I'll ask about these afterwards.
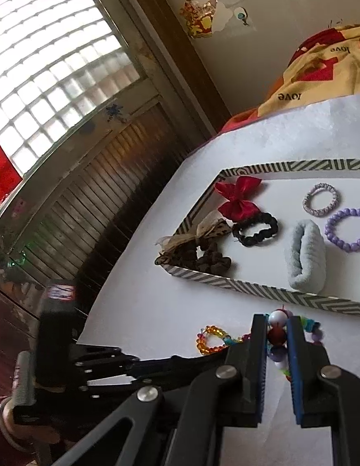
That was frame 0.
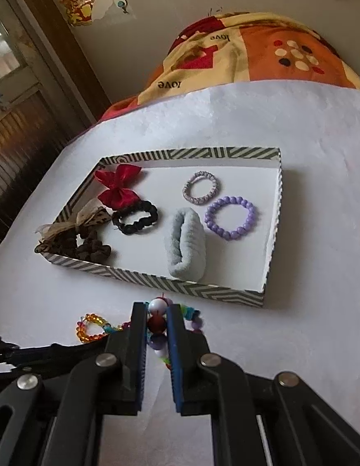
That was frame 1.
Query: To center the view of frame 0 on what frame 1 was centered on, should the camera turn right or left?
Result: right
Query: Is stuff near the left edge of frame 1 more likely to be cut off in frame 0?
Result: no
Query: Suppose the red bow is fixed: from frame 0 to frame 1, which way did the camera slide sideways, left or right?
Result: right
